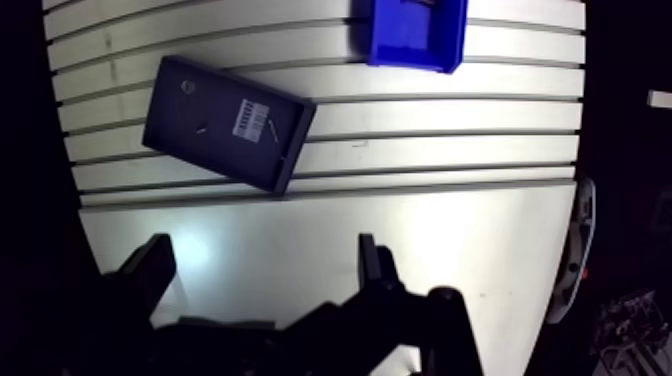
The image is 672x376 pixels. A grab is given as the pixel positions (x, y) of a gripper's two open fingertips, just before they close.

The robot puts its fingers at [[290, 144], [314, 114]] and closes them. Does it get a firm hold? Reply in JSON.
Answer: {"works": false, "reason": "too_narrow"}

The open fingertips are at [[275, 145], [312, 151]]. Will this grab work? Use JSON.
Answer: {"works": true}

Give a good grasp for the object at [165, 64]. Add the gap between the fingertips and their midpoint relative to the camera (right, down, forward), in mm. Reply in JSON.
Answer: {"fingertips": [[219, 49], [236, 94]], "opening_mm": 63, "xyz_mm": [-132, -160, 453]}

